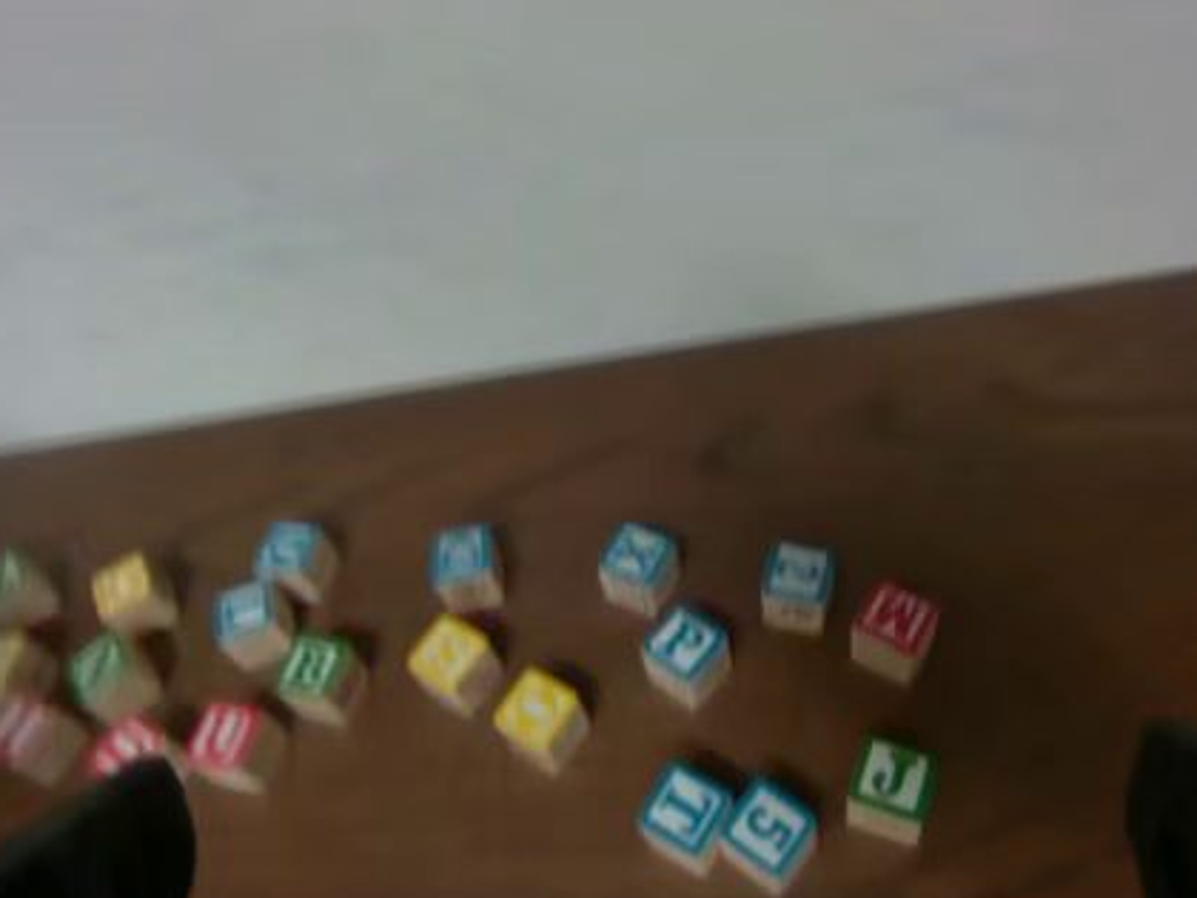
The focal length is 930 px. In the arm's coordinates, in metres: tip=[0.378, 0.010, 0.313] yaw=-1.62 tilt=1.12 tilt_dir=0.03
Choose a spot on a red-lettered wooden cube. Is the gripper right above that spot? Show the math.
Red-lettered wooden cube: at (893, 628)
Going straight down, the gripper lands: below the picture
Gap right in the picture ≈ 0.069 m
Gap up in the picture ≈ 0.179 m
Picture right, in the arm's axes = (cos(yaw), sin(yaw)) = (cos(-1.62), sin(-1.62)) = (-0.049, -0.999)
Picture up, in the arm's axes = (-sin(yaw), cos(yaw)) = (0.999, -0.049)
Move = gap right × picture right + gap up × picture up = 0.069 × (-0.049, -0.999) + 0.179 × (0.999, -0.049) = (0.175, -0.078) m
New position = tip + move = (0.378, 0.010) + (0.175, -0.078) = (0.553, -0.068) m
Length of the move = √(0.175² + (-0.078)²) = 0.192 m
Lined up (within 0.02 m)? 0.192 ≥ 0.02, so no
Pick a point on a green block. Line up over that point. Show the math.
Green block: at (893, 776)
Going straight down, the gripper lands: below the picture
Gap right in the picture ≈ 0.059 m
Gap up in the picture ≈ 0.112 m
Picture right, in the arm's axes = (cos(yaw), sin(yaw)) = (cos(-1.62), sin(-1.62)) = (-0.049, -0.999)
Picture up, in the arm's axes = (-sin(yaw), cos(yaw)) = (0.999, -0.049)
Move = gap right × picture right + gap up × picture up = 0.059 × (-0.049, -0.999) + 0.112 × (0.999, -0.049) = (0.109, -0.064) m
New position = tip + move = (0.378, 0.010) + (0.109, -0.064) = (0.487, -0.054) m
Length of the move = √(0.109² + (-0.064)²) = 0.126 m
Already lined up (within 0.02 m)? 0.126 ≥ 0.02, so no
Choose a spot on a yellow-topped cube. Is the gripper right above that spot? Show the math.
Yellow-topped cube: at (540, 716)
Going straight down, the gripper lands: below the picture
Gap right in the picture ≈ -0.091 m
Gap up in the picture ≈ 0.148 m
Picture right, in the arm's axes = (cos(yaw), sin(yaw)) = (cos(-1.62), sin(-1.62)) = (-0.049, -0.999)
Picture up, in the arm's axes = (-sin(yaw), cos(yaw)) = (0.999, -0.049)
Move = gap right × picture right + gap up × picture up = -0.091 × (-0.049, -0.999) + 0.148 × (0.999, -0.049) = (0.152, 0.084) m
New position = tip + move = (0.378, 0.010) + (0.152, 0.084) = (0.530, 0.094) m
Length of the move = √(0.152² + 0.084²) = 0.174 m
Lined up (within 0.02 m)? 0.174 ≥ 0.02, so no
